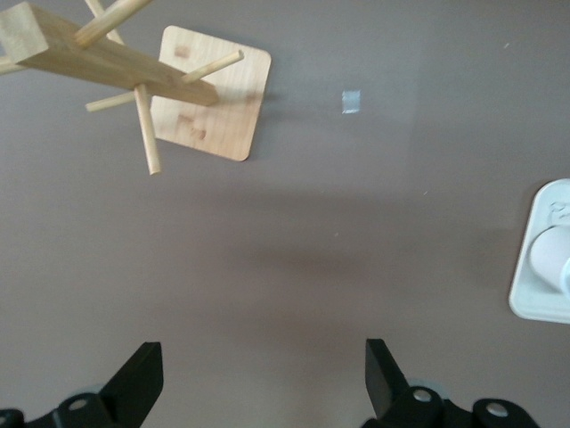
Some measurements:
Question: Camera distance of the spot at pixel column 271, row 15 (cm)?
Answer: It's roughly 48.0 centimeters from the lens.

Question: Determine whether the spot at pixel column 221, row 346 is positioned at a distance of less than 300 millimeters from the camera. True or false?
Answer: false

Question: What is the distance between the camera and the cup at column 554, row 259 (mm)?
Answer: The cup at column 554, row 259 sits about 477 millimeters away.

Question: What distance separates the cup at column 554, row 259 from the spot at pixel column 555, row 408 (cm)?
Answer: The distance is about 29.2 centimeters.

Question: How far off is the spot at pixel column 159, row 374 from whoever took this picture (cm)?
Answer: Looks like 14.8 centimeters.

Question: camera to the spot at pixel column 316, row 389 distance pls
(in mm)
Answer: The camera is 614 millimeters from the spot at pixel column 316, row 389.

